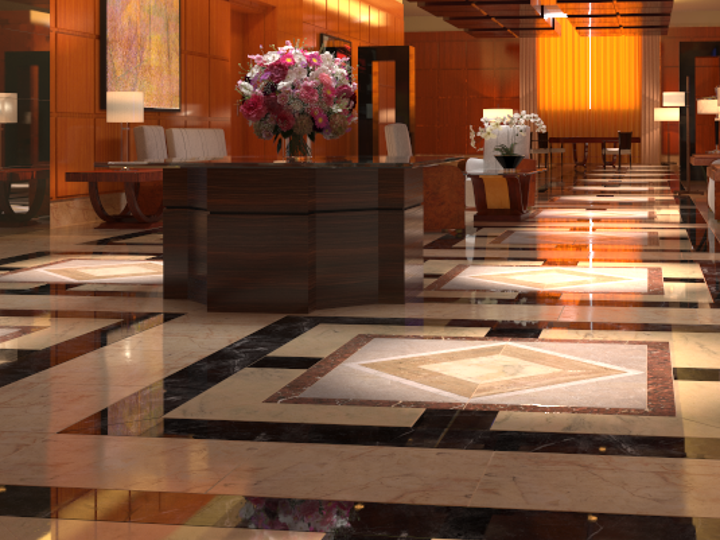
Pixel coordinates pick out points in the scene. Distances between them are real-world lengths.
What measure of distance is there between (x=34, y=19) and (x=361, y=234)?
19.4 ft

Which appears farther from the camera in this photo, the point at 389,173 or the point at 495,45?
the point at 495,45

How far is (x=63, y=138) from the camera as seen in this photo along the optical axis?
11624 millimetres

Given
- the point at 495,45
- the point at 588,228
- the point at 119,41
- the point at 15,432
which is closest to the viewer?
the point at 15,432

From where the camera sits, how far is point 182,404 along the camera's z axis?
4.05 metres

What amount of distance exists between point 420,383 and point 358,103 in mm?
18200

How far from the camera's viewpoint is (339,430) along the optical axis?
3.66 meters

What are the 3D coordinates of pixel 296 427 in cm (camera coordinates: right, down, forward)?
(-19, 47, 370)

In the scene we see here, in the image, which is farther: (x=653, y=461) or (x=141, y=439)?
(x=141, y=439)

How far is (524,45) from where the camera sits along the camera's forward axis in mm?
32475

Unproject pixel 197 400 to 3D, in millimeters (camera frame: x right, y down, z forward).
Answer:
(-535, 426, 4095)

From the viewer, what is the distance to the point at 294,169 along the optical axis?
5.87 meters

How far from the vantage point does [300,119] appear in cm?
633

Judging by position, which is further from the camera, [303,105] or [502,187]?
[502,187]

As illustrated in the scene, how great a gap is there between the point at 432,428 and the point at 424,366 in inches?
37.2

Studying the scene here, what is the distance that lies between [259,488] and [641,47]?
30571 mm

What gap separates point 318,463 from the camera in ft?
10.8

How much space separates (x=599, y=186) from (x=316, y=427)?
627 inches

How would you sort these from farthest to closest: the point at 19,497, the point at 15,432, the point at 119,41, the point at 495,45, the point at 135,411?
1. the point at 495,45
2. the point at 119,41
3. the point at 135,411
4. the point at 15,432
5. the point at 19,497

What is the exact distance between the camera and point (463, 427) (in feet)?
12.0

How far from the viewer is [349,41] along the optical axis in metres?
21.8

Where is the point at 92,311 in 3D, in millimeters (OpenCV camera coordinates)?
(-1325, 197, 6128)

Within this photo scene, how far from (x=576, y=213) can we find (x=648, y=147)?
20.2 meters
